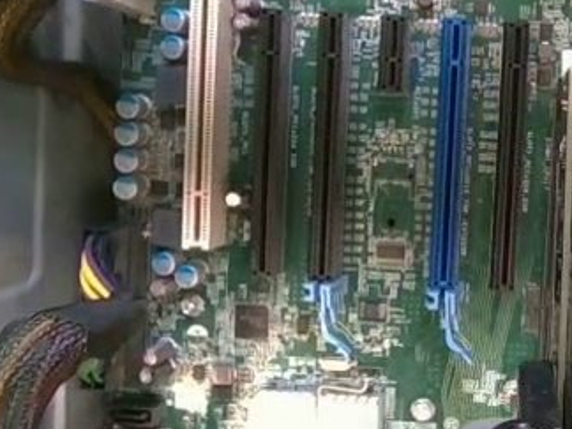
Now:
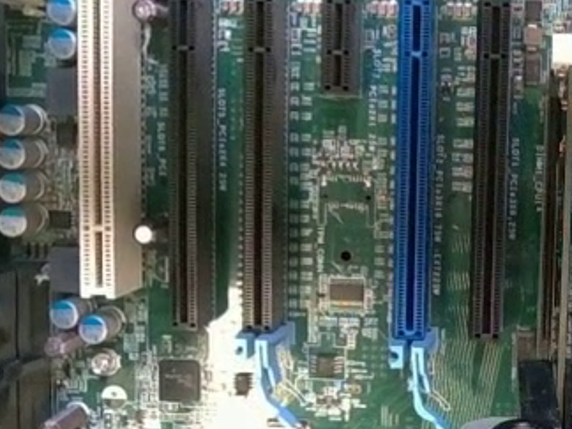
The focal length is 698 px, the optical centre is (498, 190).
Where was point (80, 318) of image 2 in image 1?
[176, 267]
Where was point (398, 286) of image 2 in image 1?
[434, 247]
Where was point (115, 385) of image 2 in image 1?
[198, 325]
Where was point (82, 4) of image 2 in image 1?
[193, 16]
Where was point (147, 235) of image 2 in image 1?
[236, 200]
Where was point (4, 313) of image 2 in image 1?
[121, 259]
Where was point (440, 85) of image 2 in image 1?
[471, 88]
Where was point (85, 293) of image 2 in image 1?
[185, 245]
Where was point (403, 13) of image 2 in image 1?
[445, 30]
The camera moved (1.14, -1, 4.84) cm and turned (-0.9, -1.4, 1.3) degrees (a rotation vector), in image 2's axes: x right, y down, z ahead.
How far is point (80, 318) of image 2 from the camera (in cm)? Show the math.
Same point in image 1: (176, 267)
Lens distortion: small
Corrected for the turn = (176, 267) rotated by (0.9, 1.4, -1.3) degrees = (199, 262)
Parallax in x = 199 − 80 = 119 px
Pixels from centre = 199 − 498 = -299 px
Depth = (focal length × move right − pixels from centre × move ahead) / parallax = (698 × 1.14 − (-299) × 4.84) / 119 = (795.72 − (-1447.16)) / 119 = 2242.88 / 119 = 18.8 cm
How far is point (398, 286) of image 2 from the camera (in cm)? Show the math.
Same point in image 1: (434, 247)
Lens distortion: small
Corrected for the turn = (434, 247) rotated by (0.9, 1.4, -1.3) degrees = (452, 237)
Parallax in x = 452 − 398 = 54 px
Pixels from centre = 452 − 498 = -46 px
Depth = (focal length × move right − pixels from centre × move ahead) / parallax = (698 × 1.14 − (-46) × 4.84) / 54 = (795.72 − (-222.64)) / 54 = 1018.36 / 54 = 18.9 cm
